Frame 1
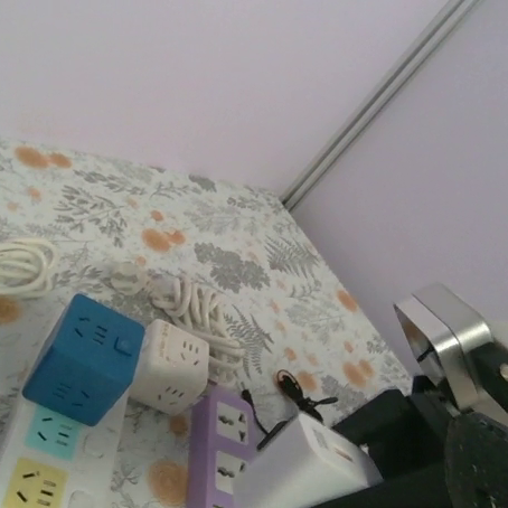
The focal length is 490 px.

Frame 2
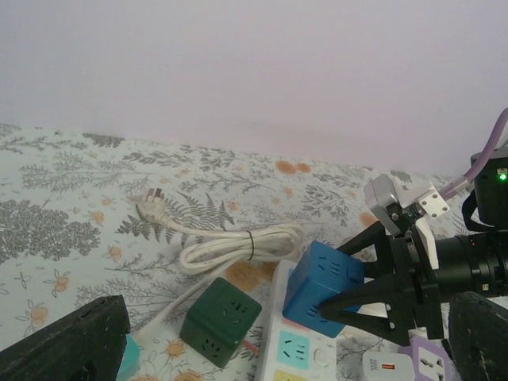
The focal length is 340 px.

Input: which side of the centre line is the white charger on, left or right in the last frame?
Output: Right
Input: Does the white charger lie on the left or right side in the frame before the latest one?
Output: Left
